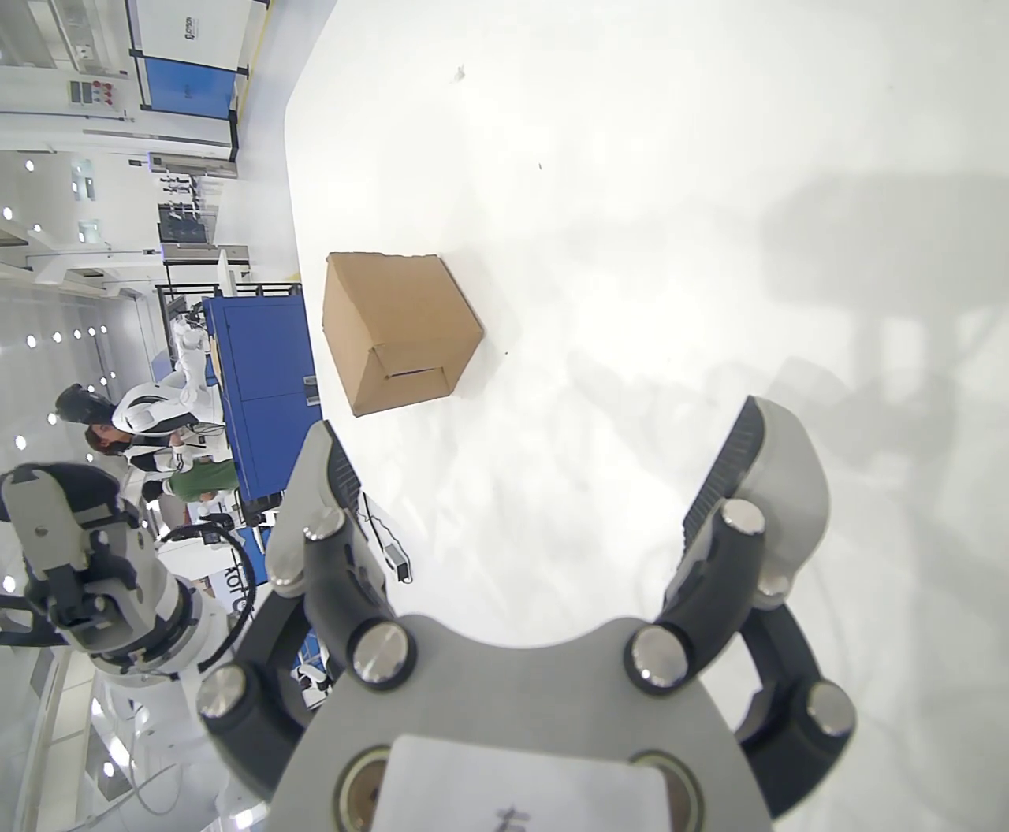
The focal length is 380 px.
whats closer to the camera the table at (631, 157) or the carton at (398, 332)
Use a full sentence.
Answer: Of the two, the table at (631, 157) and the carton at (398, 332), the one nearest the camera is the table.
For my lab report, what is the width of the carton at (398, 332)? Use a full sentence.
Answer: The estimated width of the carton at (398, 332) is 10.6 centimeters.
